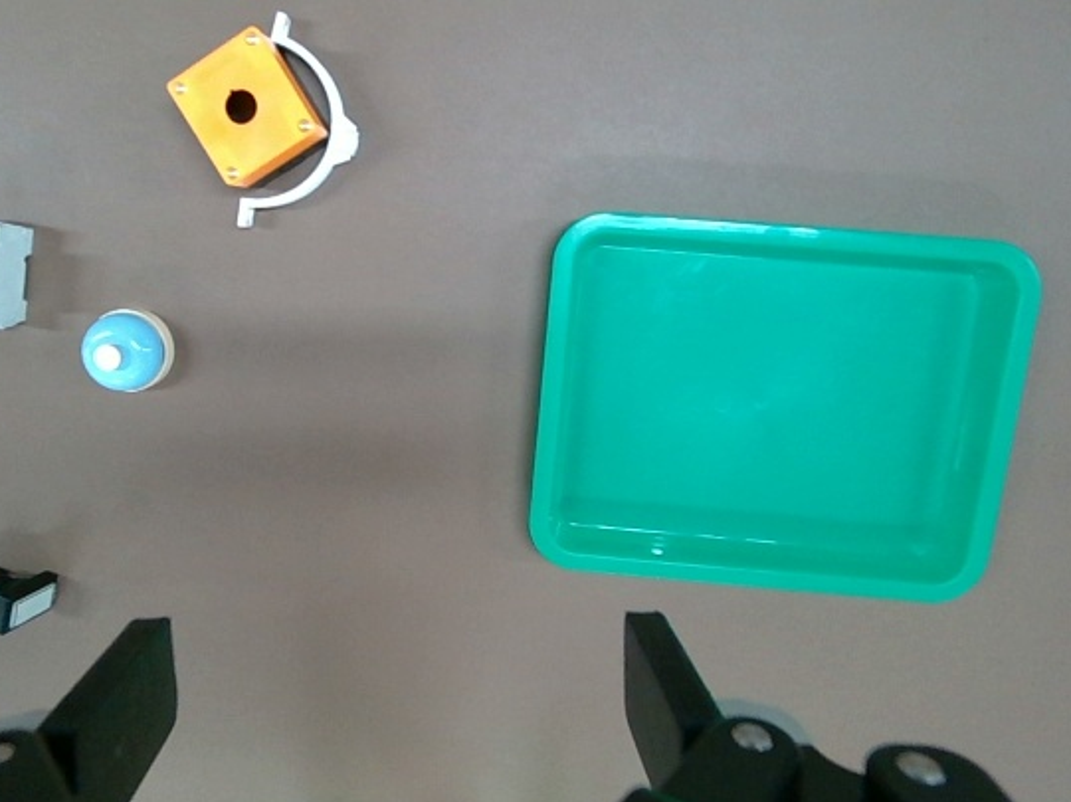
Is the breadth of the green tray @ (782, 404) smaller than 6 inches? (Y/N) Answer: N.
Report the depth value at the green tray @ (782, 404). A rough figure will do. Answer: I'd estimate 0.56 meters.
